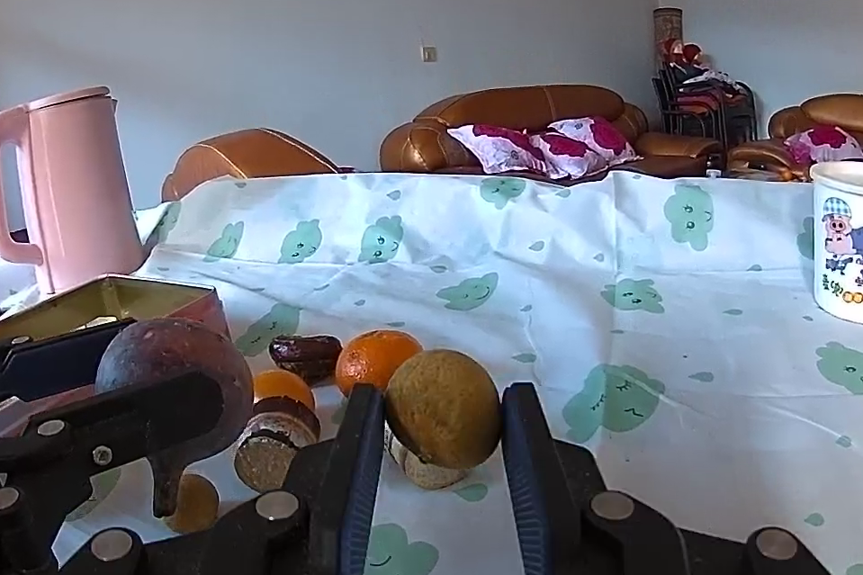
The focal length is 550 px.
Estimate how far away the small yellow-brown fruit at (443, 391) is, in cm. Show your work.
True span ≈ 2.6 cm
Endpoints: (443, 349), (443, 466)
Span in the image = 466 - 349 = 117 px
Depth = focal length * true span / span in the image = 550 * 2.6 / 117 = 12.2 cm
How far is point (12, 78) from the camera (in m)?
1.82
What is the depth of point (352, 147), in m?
2.91
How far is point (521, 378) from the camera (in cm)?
29.3
